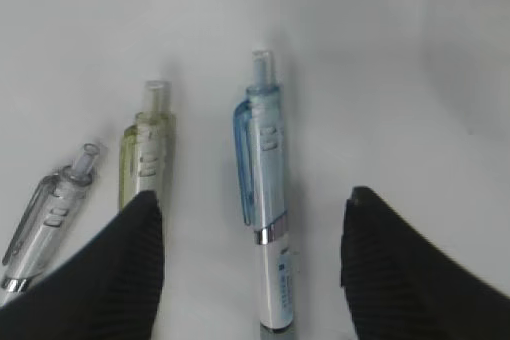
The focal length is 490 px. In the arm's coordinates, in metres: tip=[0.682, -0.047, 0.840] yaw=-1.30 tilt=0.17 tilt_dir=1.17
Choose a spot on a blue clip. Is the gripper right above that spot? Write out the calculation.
Blue clip: at (242, 113)
Going straight down, the gripper lands at: (263, 140)
Error right in the picture ≈ -0.007 m
Error up in the picture ≈ 0.008 m
Picture right, in the arm's axes = (cos(yaw), sin(yaw)) = (cos(-1.30), sin(-1.30)) = (0.267, -0.964)
Picture up, in the arm's axes = (-sin(yaw), cos(yaw)) = (0.964, 0.267)
Move = error right * picture right + error up * picture up = -0.007 * (0.267, -0.964) + 0.008 * (0.964, 0.267) = (0.006, 0.009) m
Goal = tip + move = (0.682, -0.047) + (0.006, 0.009) = (0.688, -0.038) m
Distance to move = sqrt(0.006^2 + 0.009^2) = 0.011 m
Lined up (within 0.02 m)? 0.011 < 0.02, so yes
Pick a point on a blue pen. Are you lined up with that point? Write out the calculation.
Blue pen: at (259, 141)
Going straight down, the gripper lands at: (263, 140)
Error right in the picture ≈ -0.001 m
Error up in the picture ≈ -0.001 m
Picture right, in the arm's axes = (cos(yaw), sin(yaw)) = (cos(-1.30), sin(-1.30)) = (0.267, -0.964)
Picture up, in the arm's axes = (-sin(yaw), cos(yaw)) = (0.964, 0.267)
Move = error right * picture right + error up * picture up = -0.001 * (0.267, -0.964) + (-0.001) * (0.964, 0.267) = (-0.001, 0.001) m
Goal = tip + move = (0.682, -0.047) + (-0.001, 0.001) = (0.681, -0.046) m
Distance to move = sqrt((-0.001)^2 + 0.001^2) = 0.001 m
Lined up (within 0.02 m)? 0.001 < 0.02, so yes
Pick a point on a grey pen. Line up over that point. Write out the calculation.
Grey pen: at (59, 193)
Going straight down, the gripper lands at: (263, 140)
Error right in the picture ≈ -0.068 m
Error up in the picture ≈ -0.021 m
Picture right, in the arm's axes = (cos(yaw), sin(yaw)) = (cos(-1.30), sin(-1.30)) = (0.267, -0.964)
Picture up, in the arm's axes = (-sin(yaw), cos(yaw)) = (0.964, 0.267)
Move = error right * picture right + error up * picture up = -0.068 * (0.267, -0.964) + (-0.021) * (0.964, 0.267) = (-0.038, 0.060) m
Goal = tip + move = (0.682, -0.047) + (-0.038, 0.060) = (0.644, 0.013) m
Distance to move = sqrt((-0.038)^2 + 0.060^2) = 0.071 m
Lined up to begin with (within 0.02 m)? 0.071 >= 0.02, so no
